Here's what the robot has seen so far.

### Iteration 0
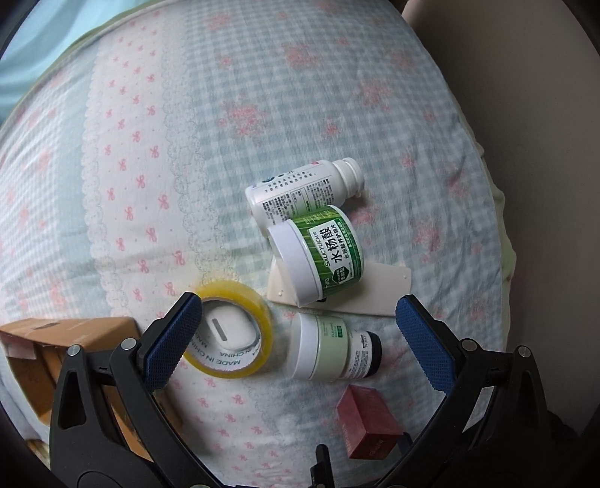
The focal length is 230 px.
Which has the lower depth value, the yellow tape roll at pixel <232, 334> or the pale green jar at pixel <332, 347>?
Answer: pale green jar
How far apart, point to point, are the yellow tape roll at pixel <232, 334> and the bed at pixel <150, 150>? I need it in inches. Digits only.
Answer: 8.7
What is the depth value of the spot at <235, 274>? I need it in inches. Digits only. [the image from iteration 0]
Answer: 8.9
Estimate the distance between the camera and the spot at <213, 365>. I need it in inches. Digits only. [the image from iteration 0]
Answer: 7.4

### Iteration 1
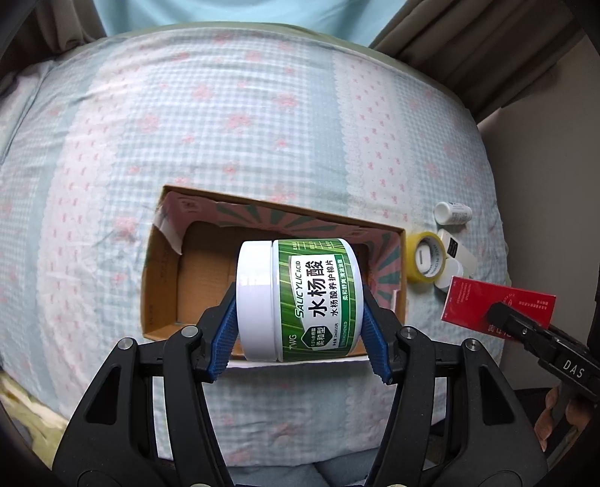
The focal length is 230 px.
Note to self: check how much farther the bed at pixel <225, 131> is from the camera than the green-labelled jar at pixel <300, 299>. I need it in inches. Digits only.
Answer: 10.7
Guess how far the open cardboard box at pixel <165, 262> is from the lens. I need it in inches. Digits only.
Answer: 9.8
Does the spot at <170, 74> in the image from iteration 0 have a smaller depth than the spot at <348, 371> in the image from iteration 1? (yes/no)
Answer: yes

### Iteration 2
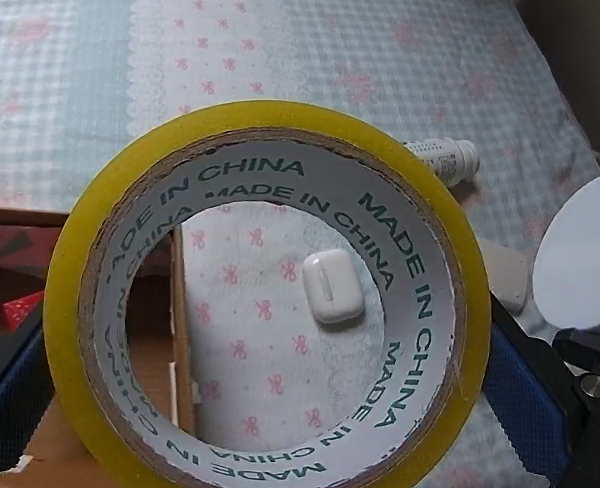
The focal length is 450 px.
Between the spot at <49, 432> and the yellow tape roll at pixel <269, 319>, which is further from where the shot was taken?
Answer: yellow tape roll at pixel <269, 319>
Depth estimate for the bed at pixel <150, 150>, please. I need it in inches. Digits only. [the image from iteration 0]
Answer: 8.4
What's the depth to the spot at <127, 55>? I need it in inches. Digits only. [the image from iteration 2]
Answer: 15.8
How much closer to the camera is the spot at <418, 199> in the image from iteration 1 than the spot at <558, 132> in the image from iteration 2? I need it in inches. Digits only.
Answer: 2.7
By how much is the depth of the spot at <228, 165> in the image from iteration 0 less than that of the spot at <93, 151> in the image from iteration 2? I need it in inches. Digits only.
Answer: 5.2
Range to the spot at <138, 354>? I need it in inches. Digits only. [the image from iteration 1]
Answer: 2.4
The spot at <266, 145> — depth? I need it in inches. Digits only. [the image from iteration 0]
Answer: 9.1
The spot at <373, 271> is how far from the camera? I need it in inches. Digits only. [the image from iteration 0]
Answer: 9.0
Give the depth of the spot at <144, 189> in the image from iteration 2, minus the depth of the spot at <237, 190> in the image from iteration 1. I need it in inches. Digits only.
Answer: -10.3
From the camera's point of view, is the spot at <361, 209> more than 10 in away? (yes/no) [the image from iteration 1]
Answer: yes
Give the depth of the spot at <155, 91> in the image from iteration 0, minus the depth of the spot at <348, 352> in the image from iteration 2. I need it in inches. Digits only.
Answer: -5.6
